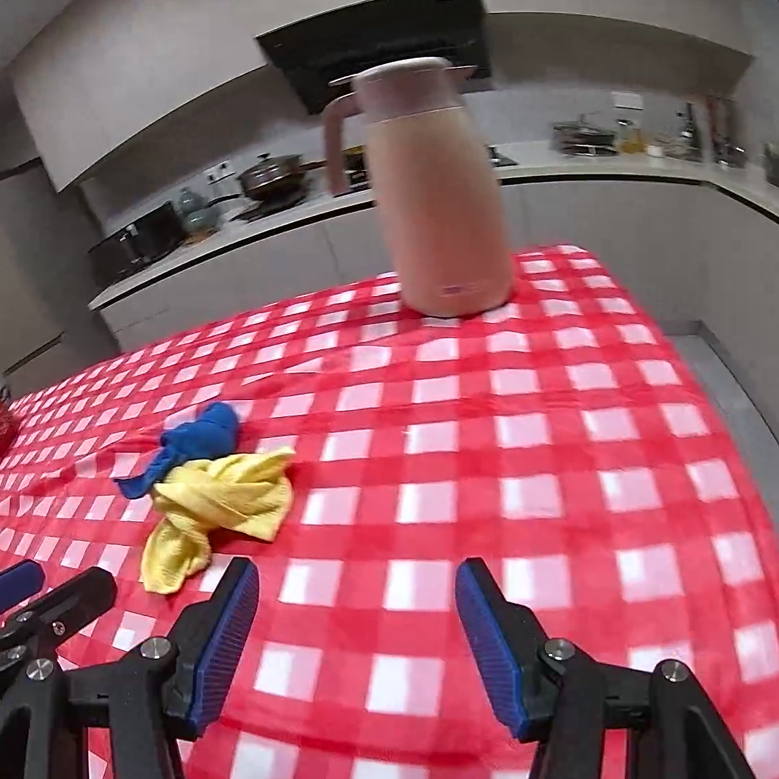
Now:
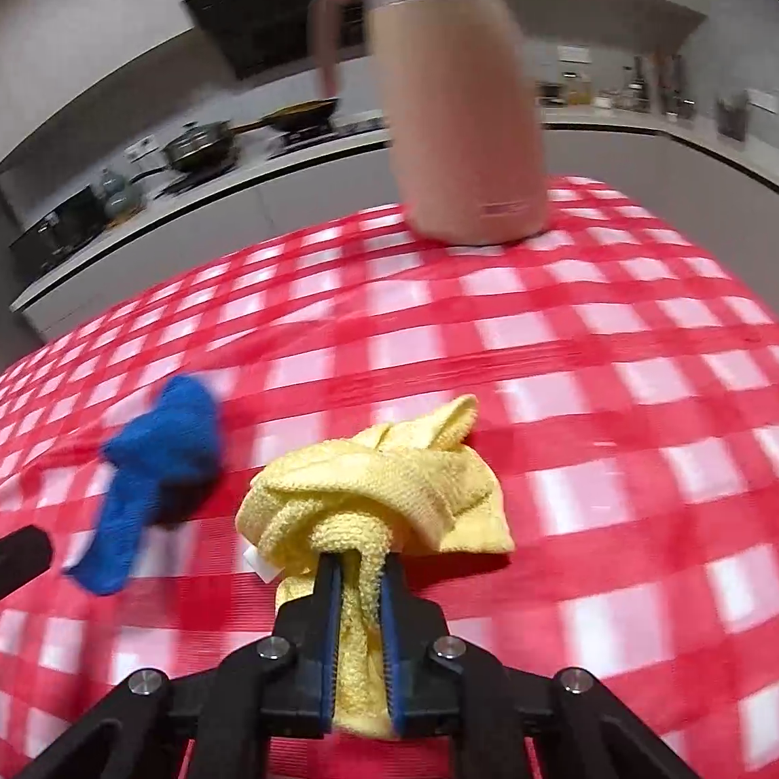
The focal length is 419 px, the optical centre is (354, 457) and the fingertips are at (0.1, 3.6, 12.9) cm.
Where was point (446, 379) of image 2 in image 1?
[375, 422]
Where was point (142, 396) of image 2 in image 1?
[193, 411]
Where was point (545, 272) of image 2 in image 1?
[482, 342]
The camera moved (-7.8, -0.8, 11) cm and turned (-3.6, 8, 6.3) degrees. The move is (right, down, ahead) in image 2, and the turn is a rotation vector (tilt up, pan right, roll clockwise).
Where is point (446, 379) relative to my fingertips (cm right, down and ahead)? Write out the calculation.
Match in image 1: (375, 422)
Lens distortion: small
Corrected for the turn = (375, 422) rotated by (3.6, -8, -6.3) degrees = (311, 396)
Parallax in x = 311 − 446 = -135 px
Pixels from centre = 311 − 354 = -43 px
Depth = (focal length × move right − pixels from centre × move ahead) / parallax = (419 × (-7.8) − (-43) × 11) / (-135) = (-3268.2 − (-473)) / (-135) = -2795.2 / (-135) = 20.7 cm
Right of the camera ≈ 4.7 cm
Down from the camera ≈ -4.0 cm
From the fingertips = (right, down, depth) − fingertips = (4.7, -4.0, 20.7) − (0.1, 3.6, 12.9) = (4.6, -7.6, 7.8) cm
Would closing now pinch that exact spot? no
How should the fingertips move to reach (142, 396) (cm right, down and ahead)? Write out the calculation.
Match in image 1: (193, 411)
Lens distortion: too large to triangulate
Depth by eye ≈ 25.7 cm
Right of the camera ≈ -14.4 cm
Down from the camera ≈ -4.1 cm
From the fingertips = (right, down, depth) − fingertips = (-14.4, -4.1, 25.7) − (0.1, 3.6, 12.9) = (-14.5, -7.7, 12.8) cm
Would closing now pinch that exact spot? no
